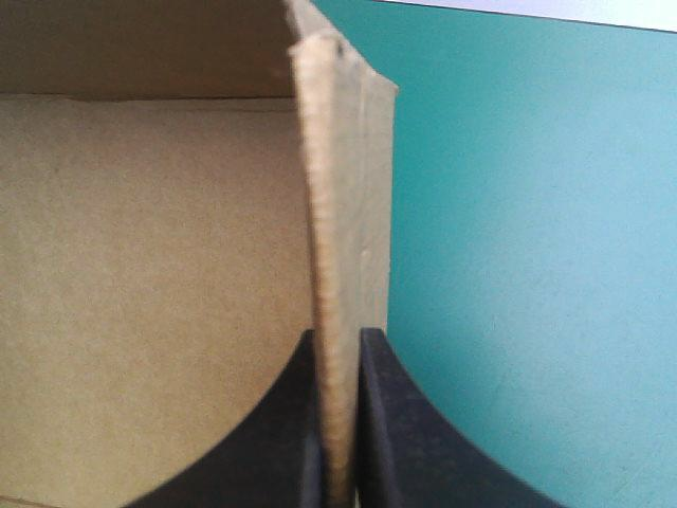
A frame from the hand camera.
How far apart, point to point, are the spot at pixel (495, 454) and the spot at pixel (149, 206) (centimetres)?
26.7
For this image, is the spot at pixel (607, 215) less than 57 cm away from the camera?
yes
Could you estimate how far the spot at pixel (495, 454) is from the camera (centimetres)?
33.3
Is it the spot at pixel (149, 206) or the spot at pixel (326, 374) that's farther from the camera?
spot at pixel (149, 206)
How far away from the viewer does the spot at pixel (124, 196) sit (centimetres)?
19.2
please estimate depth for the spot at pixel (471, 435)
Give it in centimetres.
34.1
